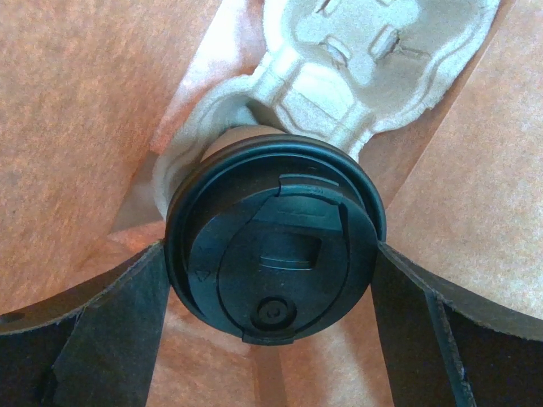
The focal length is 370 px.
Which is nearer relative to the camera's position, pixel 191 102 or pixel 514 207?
pixel 514 207

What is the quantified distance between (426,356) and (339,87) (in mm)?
195

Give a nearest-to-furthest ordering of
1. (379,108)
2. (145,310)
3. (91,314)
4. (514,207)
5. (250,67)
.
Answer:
1. (91,314)
2. (145,310)
3. (514,207)
4. (379,108)
5. (250,67)

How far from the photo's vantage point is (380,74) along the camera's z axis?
9.38 inches

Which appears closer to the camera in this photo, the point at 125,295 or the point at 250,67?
the point at 125,295

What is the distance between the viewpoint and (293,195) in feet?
0.378

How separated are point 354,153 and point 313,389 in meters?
0.173

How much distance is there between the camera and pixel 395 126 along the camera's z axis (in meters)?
0.236

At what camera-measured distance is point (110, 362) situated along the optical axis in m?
0.091

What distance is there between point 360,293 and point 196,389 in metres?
0.235

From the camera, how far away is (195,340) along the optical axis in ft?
1.008

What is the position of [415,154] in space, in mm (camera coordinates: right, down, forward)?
(91, -31, 231)

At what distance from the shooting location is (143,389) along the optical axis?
116 millimetres

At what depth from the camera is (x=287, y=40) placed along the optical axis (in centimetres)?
26.3

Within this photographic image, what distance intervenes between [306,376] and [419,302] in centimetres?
19.8

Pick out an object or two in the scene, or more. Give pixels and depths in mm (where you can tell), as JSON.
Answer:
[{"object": "paper bag", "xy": [34, 128]}, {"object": "moulded pulp cup tray", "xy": [349, 59], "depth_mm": 246}]

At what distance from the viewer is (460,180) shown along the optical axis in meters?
0.221

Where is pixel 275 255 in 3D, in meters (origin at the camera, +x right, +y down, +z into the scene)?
(0.001, 0.017, 0.124)
